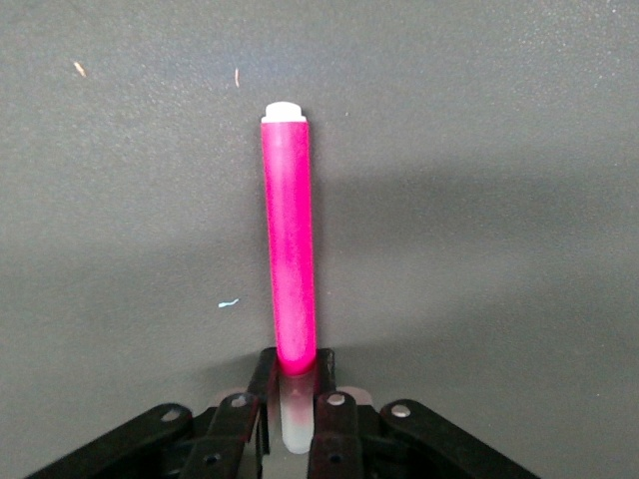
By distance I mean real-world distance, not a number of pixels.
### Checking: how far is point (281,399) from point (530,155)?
About 12.9 cm, straight-line.

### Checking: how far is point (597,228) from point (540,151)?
About 3.7 cm, straight-line.

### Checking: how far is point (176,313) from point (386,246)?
About 8.7 cm, straight-line.

